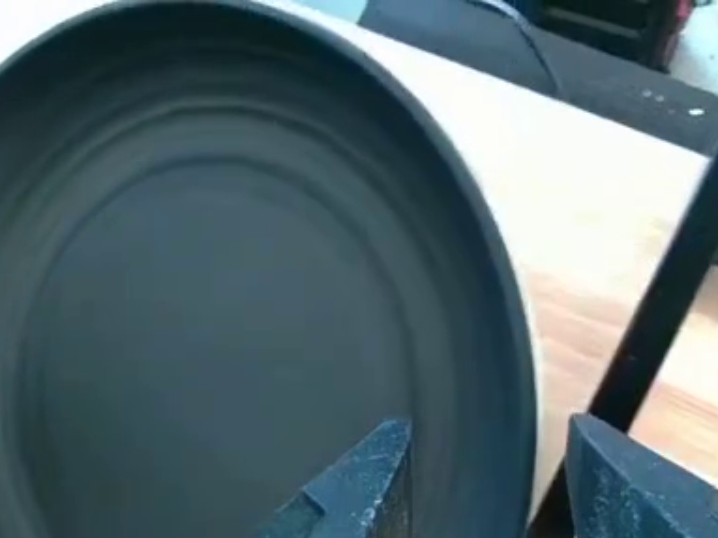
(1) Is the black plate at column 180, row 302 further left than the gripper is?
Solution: yes
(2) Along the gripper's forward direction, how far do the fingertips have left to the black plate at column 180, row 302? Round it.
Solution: 0.08 metres
